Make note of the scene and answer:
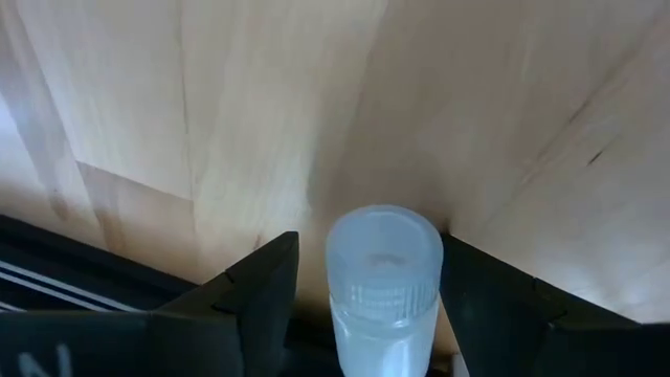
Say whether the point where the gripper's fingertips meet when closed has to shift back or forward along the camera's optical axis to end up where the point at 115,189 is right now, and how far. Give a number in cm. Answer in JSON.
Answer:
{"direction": "forward", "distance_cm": 2.3}

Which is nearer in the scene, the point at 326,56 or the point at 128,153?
the point at 326,56

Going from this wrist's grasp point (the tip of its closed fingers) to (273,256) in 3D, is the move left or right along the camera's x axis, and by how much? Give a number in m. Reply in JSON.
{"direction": "left", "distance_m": 0.027}

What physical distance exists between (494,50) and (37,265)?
0.204 meters

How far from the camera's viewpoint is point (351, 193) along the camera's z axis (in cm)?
10.5

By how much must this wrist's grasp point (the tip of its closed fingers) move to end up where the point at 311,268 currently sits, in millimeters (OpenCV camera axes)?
(-21, 12, 26)

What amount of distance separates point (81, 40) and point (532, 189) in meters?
0.128

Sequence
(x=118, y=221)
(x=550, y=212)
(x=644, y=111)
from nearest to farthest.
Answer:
(x=644, y=111)
(x=550, y=212)
(x=118, y=221)

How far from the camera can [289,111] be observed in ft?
0.298

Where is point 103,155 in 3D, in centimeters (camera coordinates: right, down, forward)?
(-8.5, -1.3, 12.1)

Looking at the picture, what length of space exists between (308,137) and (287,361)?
0.313 ft

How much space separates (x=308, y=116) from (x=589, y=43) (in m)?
0.063

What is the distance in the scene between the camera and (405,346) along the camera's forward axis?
10.1 centimetres

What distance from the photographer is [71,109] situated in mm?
110

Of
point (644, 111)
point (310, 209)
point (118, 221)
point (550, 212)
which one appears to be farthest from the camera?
point (118, 221)

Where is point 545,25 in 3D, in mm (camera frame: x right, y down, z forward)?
(40, -32, 65)

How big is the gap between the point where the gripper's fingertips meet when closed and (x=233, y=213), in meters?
0.052

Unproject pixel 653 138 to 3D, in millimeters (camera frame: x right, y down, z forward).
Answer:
(69, -12, 74)

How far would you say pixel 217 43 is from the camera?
0.083 metres

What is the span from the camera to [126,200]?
13.6 cm

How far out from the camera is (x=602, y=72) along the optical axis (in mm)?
68

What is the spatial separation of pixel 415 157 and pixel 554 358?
0.054 meters

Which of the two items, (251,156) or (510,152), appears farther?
(251,156)

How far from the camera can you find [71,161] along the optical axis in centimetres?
12.7

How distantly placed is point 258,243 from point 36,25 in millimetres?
93

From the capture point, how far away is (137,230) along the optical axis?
0.149 meters

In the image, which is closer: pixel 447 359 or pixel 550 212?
pixel 550 212
